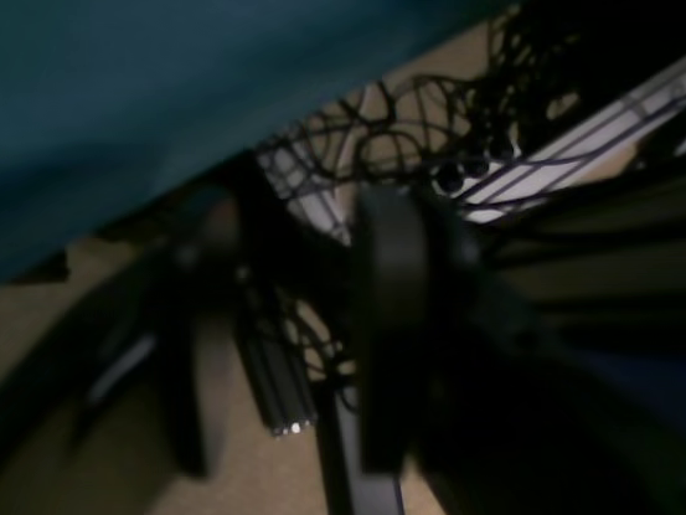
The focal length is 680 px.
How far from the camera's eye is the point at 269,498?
0.931 metres

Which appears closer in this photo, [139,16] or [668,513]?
[668,513]

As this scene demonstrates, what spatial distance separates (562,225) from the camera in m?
0.305

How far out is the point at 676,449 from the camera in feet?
0.208

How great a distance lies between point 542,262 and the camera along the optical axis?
32.3 centimetres

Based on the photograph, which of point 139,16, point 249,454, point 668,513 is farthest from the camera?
point 249,454

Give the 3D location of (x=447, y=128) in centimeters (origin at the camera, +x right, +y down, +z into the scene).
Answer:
(15.7, -19.5, 104.6)

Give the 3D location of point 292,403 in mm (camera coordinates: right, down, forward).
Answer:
(-72, 205, 929)

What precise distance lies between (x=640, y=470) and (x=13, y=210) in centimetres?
14.1

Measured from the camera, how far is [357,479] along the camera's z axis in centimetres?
91.5

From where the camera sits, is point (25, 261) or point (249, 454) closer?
point (25, 261)

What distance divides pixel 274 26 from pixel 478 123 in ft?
3.054

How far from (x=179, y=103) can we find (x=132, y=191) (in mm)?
28

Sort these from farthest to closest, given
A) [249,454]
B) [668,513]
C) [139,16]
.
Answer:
[249,454]
[139,16]
[668,513]

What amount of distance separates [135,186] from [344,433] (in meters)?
0.804

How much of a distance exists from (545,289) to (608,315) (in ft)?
0.118

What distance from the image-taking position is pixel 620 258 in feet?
0.915

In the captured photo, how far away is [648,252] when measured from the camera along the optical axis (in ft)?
0.871

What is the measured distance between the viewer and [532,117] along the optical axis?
3.481 ft

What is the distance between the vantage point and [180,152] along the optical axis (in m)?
0.168

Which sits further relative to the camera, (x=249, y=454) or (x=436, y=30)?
(x=249, y=454)

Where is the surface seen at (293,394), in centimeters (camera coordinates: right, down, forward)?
(-7.0, 19.1, 93.1)

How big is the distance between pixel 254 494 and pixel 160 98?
86.4cm
